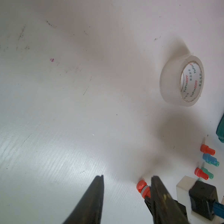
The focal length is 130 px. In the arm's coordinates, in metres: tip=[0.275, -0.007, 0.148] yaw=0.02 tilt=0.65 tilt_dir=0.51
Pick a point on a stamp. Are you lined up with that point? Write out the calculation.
Stamp: pixel (143, 187)
Where the gripper would land, going straight down: (81, 131)
Gap right in the image: about 0.126 m
Gap up in the image: about -0.150 m
Image right, in the arm's axes = (cos(yaw), sin(yaw)) = (cos(0.02), sin(0.02)) = (1.000, 0.020)
Image up, in the arm's axes = (-sin(yaw), cos(yaw)) = (-0.020, 1.000)
Move = gap right * image right + gap up * image up = 0.126 * (1.000, 0.020) + (-0.150) * (-0.020, 1.000) = (0.129, -0.147) m
Target = tip + move = (0.275, -0.007) + (0.129, -0.147) = (0.404, -0.154) m
Length of the move = sqrt(0.129^2 + (-0.147)^2) = 0.196 m
Lined up (within 0.02 m)? 0.196 >= 0.02, so no
